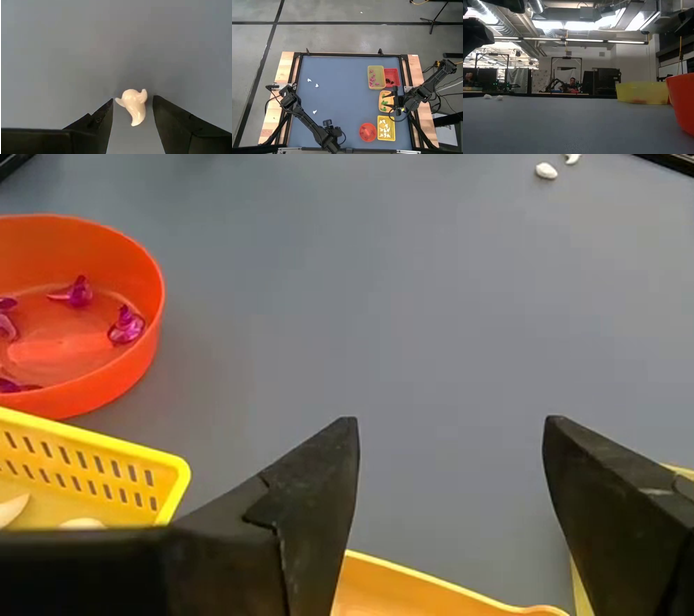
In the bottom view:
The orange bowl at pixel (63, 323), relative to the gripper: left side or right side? Should be left.
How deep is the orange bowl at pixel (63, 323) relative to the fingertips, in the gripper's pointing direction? Something like 0.161 m.
